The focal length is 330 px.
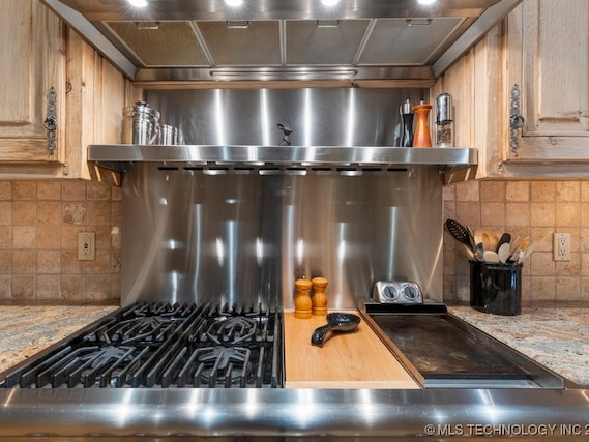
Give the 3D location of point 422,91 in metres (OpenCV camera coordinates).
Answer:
(0.51, -0.51, 1.33)

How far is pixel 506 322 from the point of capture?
1079 millimetres

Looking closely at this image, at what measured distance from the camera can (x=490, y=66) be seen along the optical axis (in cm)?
100

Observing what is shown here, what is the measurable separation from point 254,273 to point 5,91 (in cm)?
97

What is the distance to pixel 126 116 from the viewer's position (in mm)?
1147

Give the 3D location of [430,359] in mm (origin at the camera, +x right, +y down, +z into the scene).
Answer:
(330, 340, 821)

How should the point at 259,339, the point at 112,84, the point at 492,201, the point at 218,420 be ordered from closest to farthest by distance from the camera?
the point at 218,420 → the point at 259,339 → the point at 112,84 → the point at 492,201

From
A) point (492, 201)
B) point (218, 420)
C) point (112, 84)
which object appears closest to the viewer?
point (218, 420)

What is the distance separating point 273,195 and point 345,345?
617 mm

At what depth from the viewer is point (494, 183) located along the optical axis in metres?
1.36

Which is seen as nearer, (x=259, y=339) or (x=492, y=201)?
(x=259, y=339)

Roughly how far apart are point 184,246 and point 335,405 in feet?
2.78

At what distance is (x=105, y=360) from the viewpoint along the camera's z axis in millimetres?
778

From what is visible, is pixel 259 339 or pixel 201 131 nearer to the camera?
pixel 259 339

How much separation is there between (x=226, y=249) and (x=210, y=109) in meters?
0.57

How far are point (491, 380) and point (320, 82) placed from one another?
43.1 inches

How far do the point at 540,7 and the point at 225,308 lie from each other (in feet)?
4.55

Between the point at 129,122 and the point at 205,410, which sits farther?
the point at 129,122

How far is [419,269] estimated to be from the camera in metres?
1.31

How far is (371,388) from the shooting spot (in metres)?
0.70

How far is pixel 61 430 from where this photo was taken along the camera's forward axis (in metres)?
0.61

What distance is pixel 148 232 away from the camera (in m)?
1.27

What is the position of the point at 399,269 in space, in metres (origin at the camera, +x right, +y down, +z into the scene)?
(0.41, 0.19, 1.31)
